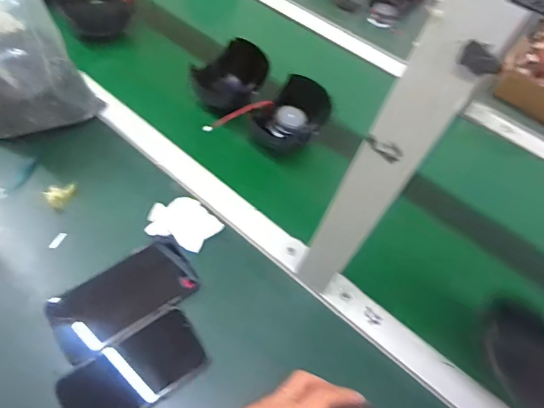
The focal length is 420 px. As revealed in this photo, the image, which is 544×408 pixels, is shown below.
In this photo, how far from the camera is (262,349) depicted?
0.530 metres

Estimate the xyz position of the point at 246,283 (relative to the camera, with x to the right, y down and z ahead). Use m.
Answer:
(-0.035, 0.097, 0.529)

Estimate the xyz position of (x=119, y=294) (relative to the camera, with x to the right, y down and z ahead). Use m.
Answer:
(-0.176, 0.102, 0.470)

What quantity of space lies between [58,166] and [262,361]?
37.3 centimetres

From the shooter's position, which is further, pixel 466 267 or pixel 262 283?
pixel 466 267

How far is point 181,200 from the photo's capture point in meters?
0.530

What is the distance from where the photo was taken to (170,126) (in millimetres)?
821

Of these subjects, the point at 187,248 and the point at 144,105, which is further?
the point at 144,105

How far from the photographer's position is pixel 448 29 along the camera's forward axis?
241 mm

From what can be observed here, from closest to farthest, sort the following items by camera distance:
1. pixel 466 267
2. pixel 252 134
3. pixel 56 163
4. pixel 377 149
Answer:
1. pixel 377 149
2. pixel 56 163
3. pixel 252 134
4. pixel 466 267

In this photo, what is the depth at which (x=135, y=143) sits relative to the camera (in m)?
0.592

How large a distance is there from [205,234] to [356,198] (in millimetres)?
223

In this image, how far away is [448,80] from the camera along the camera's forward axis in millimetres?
260

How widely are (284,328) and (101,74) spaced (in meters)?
0.553

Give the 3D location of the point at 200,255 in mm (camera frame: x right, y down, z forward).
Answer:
(-91, 62, 519)

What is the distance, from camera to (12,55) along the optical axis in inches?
17.60

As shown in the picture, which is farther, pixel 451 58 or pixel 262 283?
pixel 262 283

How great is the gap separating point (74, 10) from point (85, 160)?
0.297 m

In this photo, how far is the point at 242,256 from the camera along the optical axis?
1.740 feet

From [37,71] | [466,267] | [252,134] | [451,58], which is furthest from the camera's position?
[466,267]

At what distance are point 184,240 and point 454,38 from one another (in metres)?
0.375

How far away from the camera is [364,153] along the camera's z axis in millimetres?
340

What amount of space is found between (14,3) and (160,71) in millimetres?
334
